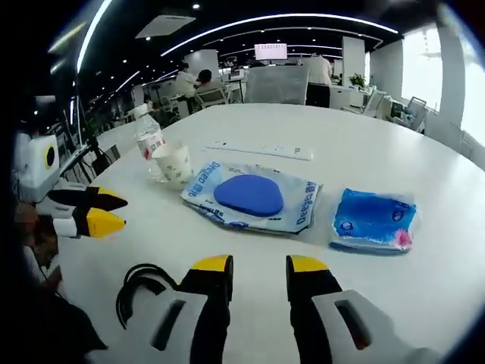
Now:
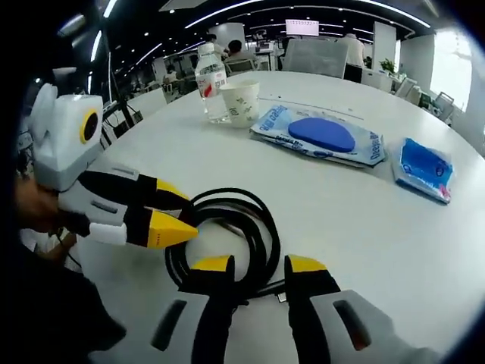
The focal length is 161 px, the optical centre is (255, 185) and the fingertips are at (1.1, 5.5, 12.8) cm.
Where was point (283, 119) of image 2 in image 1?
[213, 180]
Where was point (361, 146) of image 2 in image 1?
[290, 206]
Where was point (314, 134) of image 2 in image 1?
[237, 199]
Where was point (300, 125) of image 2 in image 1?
[226, 188]
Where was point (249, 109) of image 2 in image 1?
[180, 174]
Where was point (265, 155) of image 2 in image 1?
[190, 225]
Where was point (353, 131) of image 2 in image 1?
[285, 186]
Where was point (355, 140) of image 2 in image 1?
[284, 199]
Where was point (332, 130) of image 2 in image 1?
[259, 190]
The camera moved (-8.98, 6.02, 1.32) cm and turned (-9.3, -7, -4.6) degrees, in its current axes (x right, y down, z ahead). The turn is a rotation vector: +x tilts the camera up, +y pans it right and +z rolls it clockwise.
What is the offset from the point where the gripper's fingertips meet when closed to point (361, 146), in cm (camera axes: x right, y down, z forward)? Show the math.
In image 1: (290, 206)
Lens distortion: too large to triangulate
Depth ≈ 20.8 cm
Right of the camera ≈ 16.8 cm
Down from the camera ≈ -6.1 cm
From the fingertips = (right, down, depth) - fingertips = (16.8, -6.1, 20.8) - (1.1, 5.5, 12.8) = (15.7, -11.6, 8.0) cm
If I closed now, would that point be between the fingertips? no
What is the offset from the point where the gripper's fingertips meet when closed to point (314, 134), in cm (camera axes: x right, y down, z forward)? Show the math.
In image 1: (237, 199)
Lens distortion: too large to triangulate
Depth ≈ 23.0 cm
Right of the camera ≈ 9.3 cm
Down from the camera ≈ -7.9 cm
From the fingertips = (right, down, depth) - fingertips = (9.3, -7.9, 23.0) - (1.1, 5.5, 12.8) = (8.2, -13.4, 10.2) cm
If I closed now, would that point be between the fingertips? no
